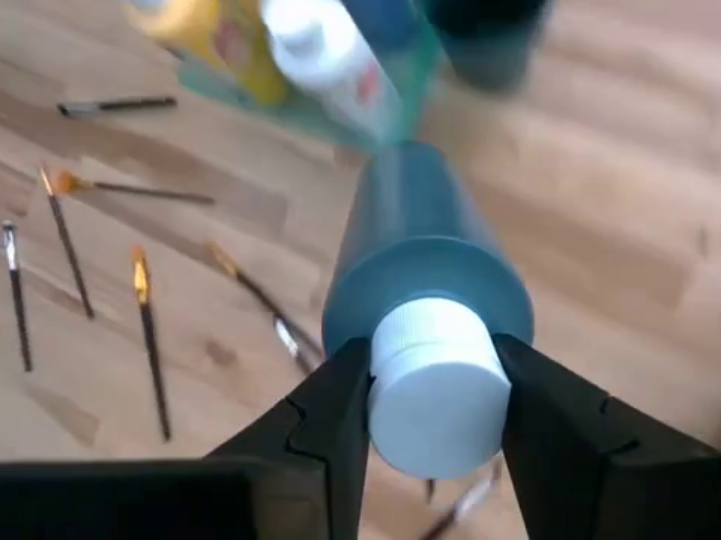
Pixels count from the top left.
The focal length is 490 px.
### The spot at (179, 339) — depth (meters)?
about 0.461 meters

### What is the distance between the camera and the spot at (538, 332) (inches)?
about 14.4 inches

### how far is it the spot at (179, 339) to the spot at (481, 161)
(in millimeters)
about 314 millimeters

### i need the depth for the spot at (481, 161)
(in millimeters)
about 382 millimeters

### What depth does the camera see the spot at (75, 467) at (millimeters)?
about 36 millimeters

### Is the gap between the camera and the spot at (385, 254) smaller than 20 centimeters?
yes

